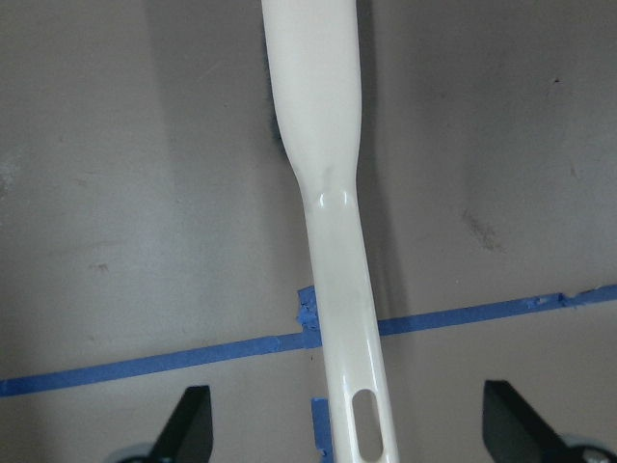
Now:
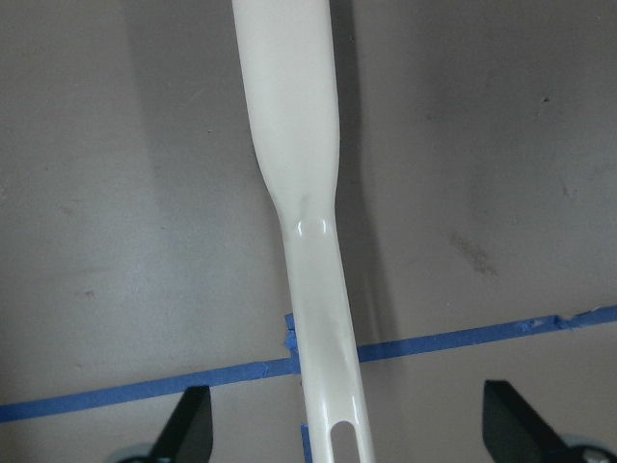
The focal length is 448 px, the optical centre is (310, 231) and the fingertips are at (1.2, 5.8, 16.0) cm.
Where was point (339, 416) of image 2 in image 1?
[361, 385]
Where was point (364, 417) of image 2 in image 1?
[384, 386]
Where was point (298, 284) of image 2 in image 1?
[321, 254]
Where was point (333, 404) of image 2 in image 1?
[354, 373]
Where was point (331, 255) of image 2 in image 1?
[352, 226]
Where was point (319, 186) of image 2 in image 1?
[342, 159]
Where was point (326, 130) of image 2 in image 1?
[349, 103]
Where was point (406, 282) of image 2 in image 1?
[417, 258]
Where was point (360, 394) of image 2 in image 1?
[380, 364]
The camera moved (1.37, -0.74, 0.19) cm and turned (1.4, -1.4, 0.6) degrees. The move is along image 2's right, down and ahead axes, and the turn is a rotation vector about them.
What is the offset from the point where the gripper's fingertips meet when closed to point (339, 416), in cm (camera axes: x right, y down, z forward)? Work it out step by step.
In image 1: (361, 385)
Lens distortion: small
With the camera's turn undone = (361, 385) rotated by (-1.4, 1.4, -0.6) degrees = (374, 397)
Shift in x = 374 − 339 = 35 px
Pixels from centre = 374 − 310 = 64 px
Depth = (focal length × move right − pixels from centre × move ahead) ÷ shift = (448 × 1.37 − 64 × 0.19) ÷ 35 = (613.76 − 12.16) ÷ 35 = 601.6 ÷ 35 = 17.2 cm
Right of the camera = (x − centre x) × depth ÷ focal length = (339 − 310) × 17.2 ÷ 448 = 1.1 cm
Down from the camera = (y − centre y) × depth ÷ focal length = (416 − 231) × 17.2 ÷ 448 = 7.1 cm
From the fingertips = (right, down, depth) − fingertips = (1.1, 7.1, 17.2) − (1.2, 5.8, 16.0) = (-0.1, 1.3, 1.2) cm
Would closing now pinch that exact spot? maybe
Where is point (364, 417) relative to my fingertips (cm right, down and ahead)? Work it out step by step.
In image 1: (384, 386)
Lens distortion: small
With the camera's turn undone = (384, 386) rotated by (-1.4, 1.4, -0.6) degrees = (398, 398)
Shift in x = 398 − 364 = 34 px
Pixels from centre = 398 − 310 = 88 px
Depth = (focal length × move right − pixels from centre × move ahead) ÷ shift = (448 × 1.37 − 88 × 0.19) ÷ 34 = (613.76 − 16.72) ÷ 34 = 597.04 ÷ 34 = 17.6 cm
Right of the camera = (x − centre x) × depth ÷ focal length = (364 − 310) × 17.6 ÷ 448 = 2.1 cm
Down from the camera = (y − centre y) × depth ÷ focal length = (417 − 231) × 17.6 ÷ 448 = 7.3 cm
From the fingertips = (right, down, depth) − fingertips = (2.1, 7.3, 17.6) − (1.2, 5.8, 16.0) = (0.9, 1.5, 1.6) cm
Would closing now pinch that exact spot? maybe
